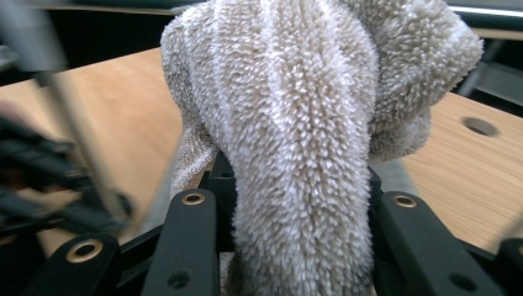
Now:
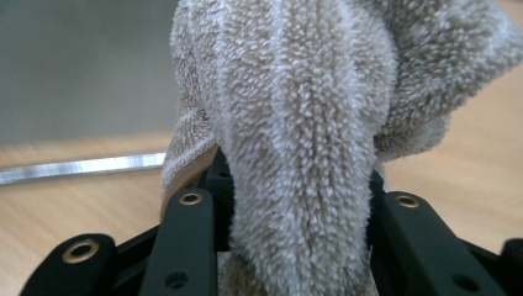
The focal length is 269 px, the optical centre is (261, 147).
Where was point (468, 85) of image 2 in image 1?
moved
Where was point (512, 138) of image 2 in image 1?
out of view
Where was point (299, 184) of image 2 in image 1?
moved
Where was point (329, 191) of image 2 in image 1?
moved
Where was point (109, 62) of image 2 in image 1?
hidden
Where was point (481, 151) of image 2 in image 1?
out of view
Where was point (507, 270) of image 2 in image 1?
on the gripper
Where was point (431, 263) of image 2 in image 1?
on the gripper
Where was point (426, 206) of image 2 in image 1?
on the gripper
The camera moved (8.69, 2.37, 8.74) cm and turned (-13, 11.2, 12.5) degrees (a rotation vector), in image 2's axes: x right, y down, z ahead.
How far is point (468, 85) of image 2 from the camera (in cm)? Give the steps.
Match in image 1: it moved, so can't triangulate
Depth by eye ≈ 6.8 cm
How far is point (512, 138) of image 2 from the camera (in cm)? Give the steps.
Match in image 1: out of view, so can't triangulate
Depth by eye ≈ 19.4 cm
